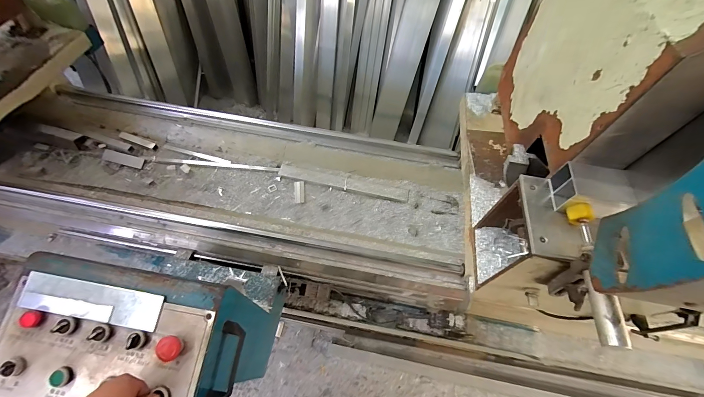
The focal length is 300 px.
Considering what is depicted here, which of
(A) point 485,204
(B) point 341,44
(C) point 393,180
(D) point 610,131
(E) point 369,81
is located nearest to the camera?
(D) point 610,131

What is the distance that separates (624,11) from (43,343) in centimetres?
113.3

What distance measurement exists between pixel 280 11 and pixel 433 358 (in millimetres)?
1849

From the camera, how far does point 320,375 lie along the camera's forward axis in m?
1.24

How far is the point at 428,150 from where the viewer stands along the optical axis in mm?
1145

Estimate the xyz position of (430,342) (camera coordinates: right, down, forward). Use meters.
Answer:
(0.342, 0.631, 1.295)

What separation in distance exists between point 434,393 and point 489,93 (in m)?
1.26

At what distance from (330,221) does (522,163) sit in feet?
2.05

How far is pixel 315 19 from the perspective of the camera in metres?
1.51

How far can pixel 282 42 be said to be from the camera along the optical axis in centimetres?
163.3

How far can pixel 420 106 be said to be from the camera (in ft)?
5.54

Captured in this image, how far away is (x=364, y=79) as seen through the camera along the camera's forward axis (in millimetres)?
1727

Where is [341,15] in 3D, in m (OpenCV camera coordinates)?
(-0.054, -0.908, 1.466)

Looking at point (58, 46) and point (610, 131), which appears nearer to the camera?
point (610, 131)

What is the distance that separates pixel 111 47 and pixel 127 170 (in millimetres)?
974

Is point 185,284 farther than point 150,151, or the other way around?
point 150,151

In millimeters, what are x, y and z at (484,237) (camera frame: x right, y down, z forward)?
(360, 107, 801)

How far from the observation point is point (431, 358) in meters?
1.30

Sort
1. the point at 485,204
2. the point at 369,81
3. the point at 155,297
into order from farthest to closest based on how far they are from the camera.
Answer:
1. the point at 369,81
2. the point at 485,204
3. the point at 155,297

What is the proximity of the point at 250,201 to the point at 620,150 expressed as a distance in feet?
3.36

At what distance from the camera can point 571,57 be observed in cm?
62.6

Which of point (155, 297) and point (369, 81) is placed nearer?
point (155, 297)

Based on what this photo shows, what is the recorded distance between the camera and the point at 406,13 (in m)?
1.44
